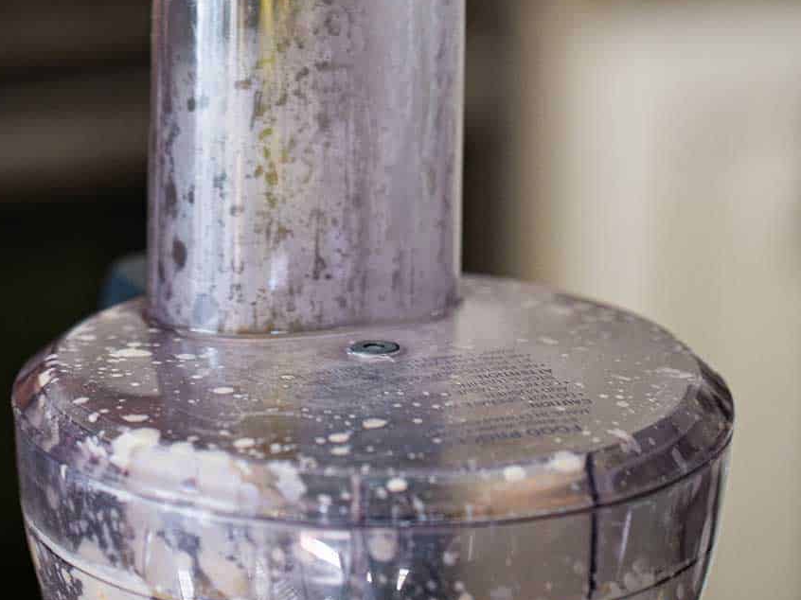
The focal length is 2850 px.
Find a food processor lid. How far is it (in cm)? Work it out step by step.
Pixel: (382, 414)
Edges: (19, 414), (729, 409)
Apparent size = sqrt((729 - 19)^2 + (414 - 409)^2) = 710 px
True size ≈ 16.9 cm
Depth = focal length * true size / apparent size = 2850 * 16.9 / 710 = 67.8 cm
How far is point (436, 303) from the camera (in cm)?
74.0
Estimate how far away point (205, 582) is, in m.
0.66
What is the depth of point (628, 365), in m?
0.71
